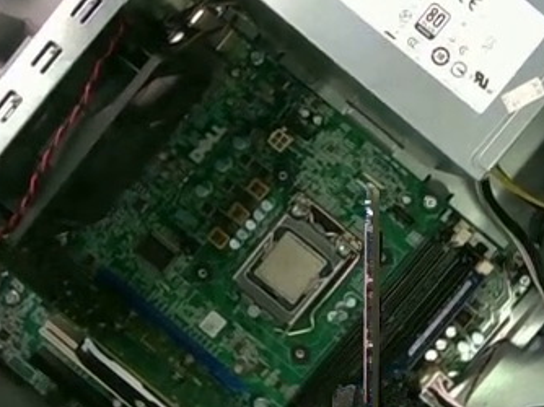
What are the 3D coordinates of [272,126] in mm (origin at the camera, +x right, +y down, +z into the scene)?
(1, -46, 379)

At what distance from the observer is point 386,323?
0.38 m

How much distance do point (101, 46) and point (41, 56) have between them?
0.067ft

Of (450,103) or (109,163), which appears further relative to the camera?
(109,163)

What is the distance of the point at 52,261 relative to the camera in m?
0.36

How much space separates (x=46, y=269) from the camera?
0.35m

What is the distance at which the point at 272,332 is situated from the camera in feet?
1.28

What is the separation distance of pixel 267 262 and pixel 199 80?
119 millimetres

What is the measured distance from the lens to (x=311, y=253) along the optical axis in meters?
0.38

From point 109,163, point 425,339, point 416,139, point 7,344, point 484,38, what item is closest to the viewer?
point 484,38

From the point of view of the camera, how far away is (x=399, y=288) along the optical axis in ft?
1.23

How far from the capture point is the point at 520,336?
1.249ft

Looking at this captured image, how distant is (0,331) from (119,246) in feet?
0.29

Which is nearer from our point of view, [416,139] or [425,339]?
[416,139]

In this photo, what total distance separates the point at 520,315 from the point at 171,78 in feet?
0.80

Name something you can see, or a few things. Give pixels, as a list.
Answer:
- ram [370, 303]

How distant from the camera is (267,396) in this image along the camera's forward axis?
393 mm

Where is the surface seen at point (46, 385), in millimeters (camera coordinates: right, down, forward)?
(-134, 108, 406)
